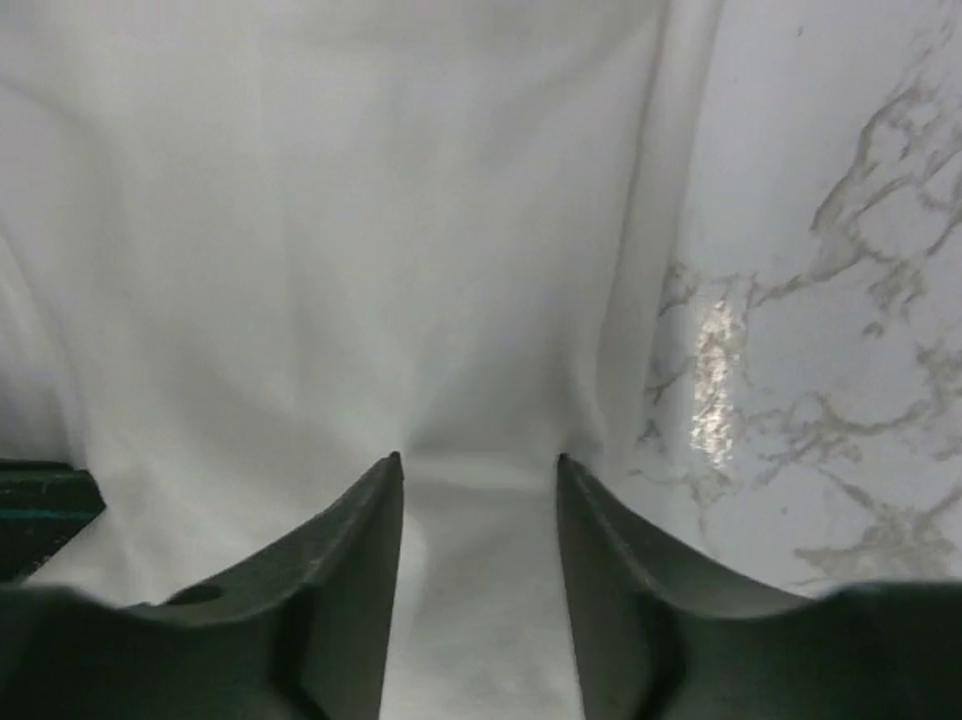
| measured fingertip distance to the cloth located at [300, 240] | 0.074m. |
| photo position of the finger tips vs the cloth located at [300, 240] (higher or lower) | Lower. |
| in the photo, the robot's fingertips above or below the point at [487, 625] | Above. |
